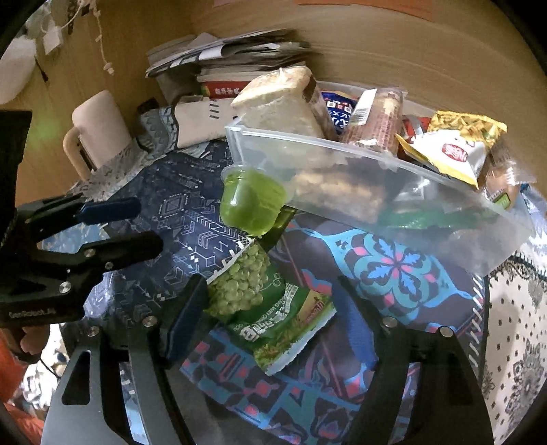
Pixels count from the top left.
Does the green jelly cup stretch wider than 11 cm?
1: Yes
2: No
2
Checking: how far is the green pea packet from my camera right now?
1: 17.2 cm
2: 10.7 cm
2
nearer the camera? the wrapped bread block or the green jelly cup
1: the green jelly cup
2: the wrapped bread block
2
